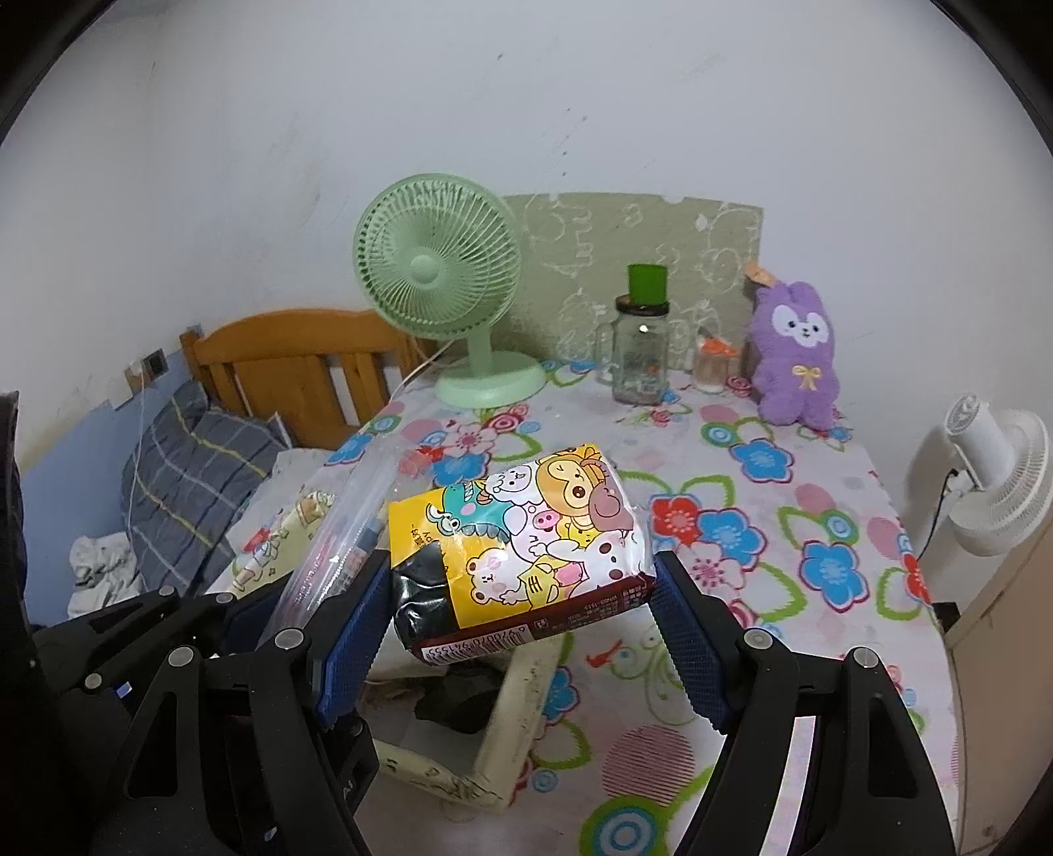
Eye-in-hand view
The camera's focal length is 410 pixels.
The longest visible dimension of the yellow cartoon-printed soft pack is 7.0 centimeters.
Looking at the purple plush and the yellow cartoon-printed soft pack, the one further back is the purple plush.
